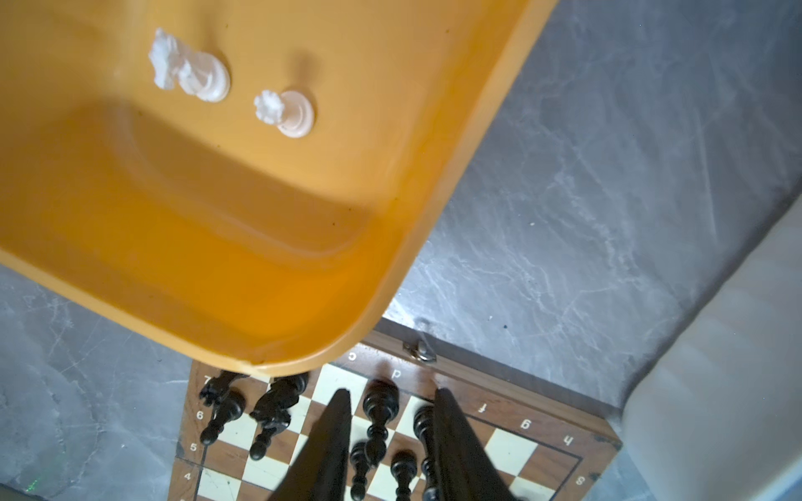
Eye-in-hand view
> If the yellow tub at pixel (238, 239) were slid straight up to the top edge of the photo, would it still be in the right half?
no
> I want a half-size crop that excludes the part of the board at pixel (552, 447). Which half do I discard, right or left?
right
